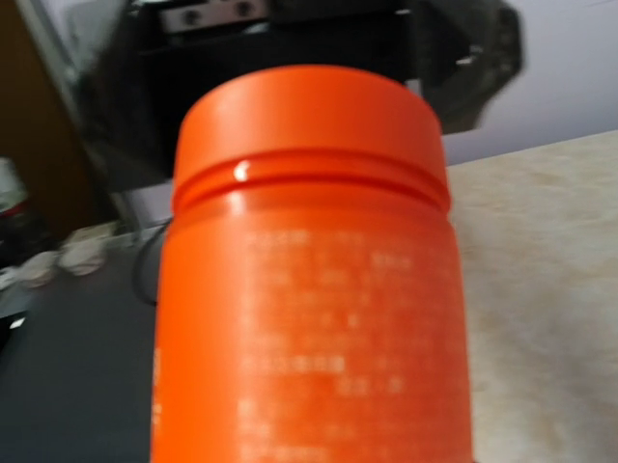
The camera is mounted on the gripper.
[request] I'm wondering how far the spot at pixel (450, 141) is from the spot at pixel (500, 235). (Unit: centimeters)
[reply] About 23.1 centimeters
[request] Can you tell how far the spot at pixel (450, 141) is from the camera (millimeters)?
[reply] About 703 millimeters
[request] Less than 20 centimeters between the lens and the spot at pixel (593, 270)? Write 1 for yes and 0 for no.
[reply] 0
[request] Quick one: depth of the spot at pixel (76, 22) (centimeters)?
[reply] About 13.0 centimeters
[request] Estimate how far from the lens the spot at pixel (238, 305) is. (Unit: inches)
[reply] About 2.4 inches
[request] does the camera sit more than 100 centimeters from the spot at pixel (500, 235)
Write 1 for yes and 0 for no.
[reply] 0
